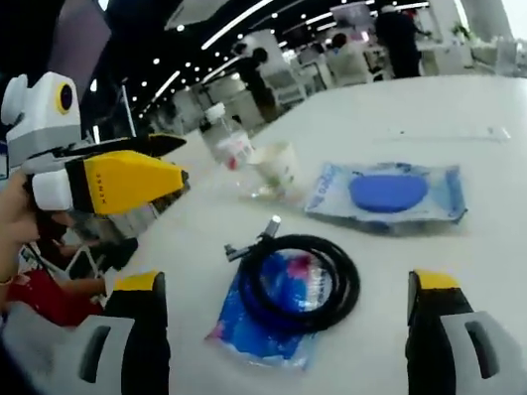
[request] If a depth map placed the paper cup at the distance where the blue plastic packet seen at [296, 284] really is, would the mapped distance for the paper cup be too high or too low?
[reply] too low
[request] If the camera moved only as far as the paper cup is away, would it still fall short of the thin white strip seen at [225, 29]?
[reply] yes
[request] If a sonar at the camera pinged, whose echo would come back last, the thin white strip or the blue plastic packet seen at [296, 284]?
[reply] the thin white strip
